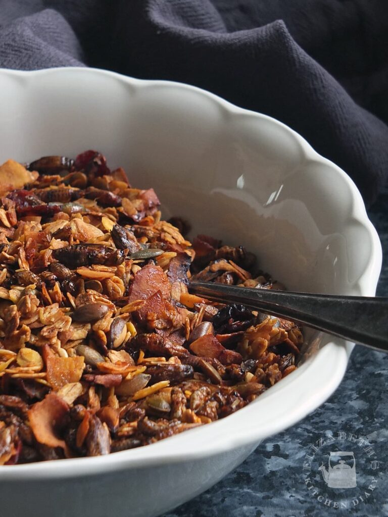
How wide is the dried cranberry near (233,319), so I know how far to open the claw? [m]
0.010 m
What would you say the width of the pumpkin seed near (89,312) is? [m]
0.006 m
what length is the pumpkin seed near (89,312)
[m]
0.013 m
What is the distance between the camera and the toasted coconut flake near (48,420)? [m]
0.293 m
Estimate the true distance between the green pumpkin seed near (146,254) and the pumpkin seed near (89,312). [m]
0.042 m
camera to the dried cranberry near (233,319) distance pls
[m]
0.342 m
